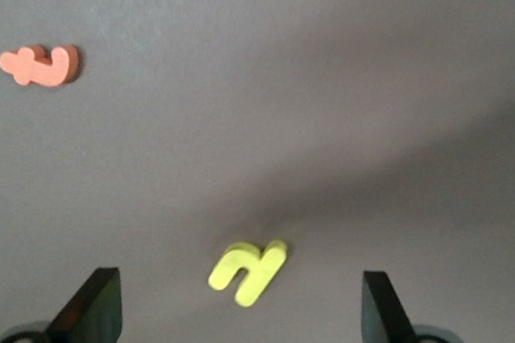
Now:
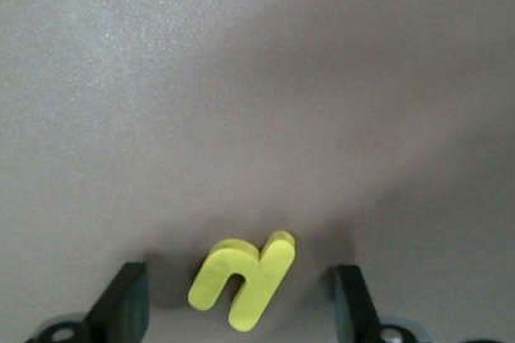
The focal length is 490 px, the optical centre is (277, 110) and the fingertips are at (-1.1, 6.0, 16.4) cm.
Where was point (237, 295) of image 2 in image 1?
[243, 281]
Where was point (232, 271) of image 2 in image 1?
[240, 265]
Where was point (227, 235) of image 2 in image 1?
[239, 239]
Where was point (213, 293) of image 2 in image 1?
[226, 278]
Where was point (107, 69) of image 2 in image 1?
[165, 96]
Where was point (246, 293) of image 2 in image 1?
[249, 280]
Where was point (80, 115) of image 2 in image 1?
[140, 133]
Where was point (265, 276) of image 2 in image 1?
[263, 270]
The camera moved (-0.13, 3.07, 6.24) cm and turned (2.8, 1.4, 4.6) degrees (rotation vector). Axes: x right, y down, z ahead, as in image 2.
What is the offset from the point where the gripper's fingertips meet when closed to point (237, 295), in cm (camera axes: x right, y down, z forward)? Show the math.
Same point in image 1: (243, 281)
Lens distortion: small
With the camera's turn undone = (243, 281) rotated by (-2.8, -1.4, -4.6) degrees = (245, 311)
Shift in y = 311 - 295 = 16 px
Pixels from centre = 311 - 110 = 201 px
Depth = (focal length × move down - pixels from centre × move ahead) / shift = (490 × 3.07 - 201 × 6.24) / 16 = (1504.3 - 1254.24) / 16 = 250.06 / 16 = 15.6 cm
Right of the camera = (x - centre x) × depth / focal length = (237 - 277) × 15.6 / 490 = -1.3 cm
Down from the camera = (y - centre y) × depth / focal length = (295 - 110) × 15.6 / 490 = 5.9 cm
From the fingertips = (right, down, depth) - fingertips = (-1.3, 5.9, 15.6) - (-1.1, 6.0, 16.4) = (-0.2, -0.1, -0.8) cm
Would closing now pinch that exact spot? yes
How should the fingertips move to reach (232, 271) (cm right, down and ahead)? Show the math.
Same point in image 1: (240, 265)
Lens distortion: small
With the camera's turn undone = (240, 265) rotated by (-2.8, -1.4, -4.6) degrees = (241, 295)
Shift in y = 295 - 271 = 24 px
Pixels from centre = 295 - 110 = 185 px
Depth = (focal length × move down - pixels from centre × move ahead) / shift = (490 × 3.07 - 185 × 6.24) / 24 = (1504.3 - 1154.4) / 24 = 349.9 / 24 = 14.6 cm
Right of the camera = (x - centre x) × depth / focal length = (232 - 277) × 14.6 / 490 = -1.3 cm
Down from the camera = (y - centre y) × depth / focal length = (271 - 110) × 14.6 / 490 = 4.8 cm
From the fingertips = (right, down, depth) - fingertips = (-1.3, 4.8, 14.6) - (-1.1, 6.0, 16.4) = (-0.2, -1.2, -1.8) cm
Would closing now pinch that exact spot? maybe
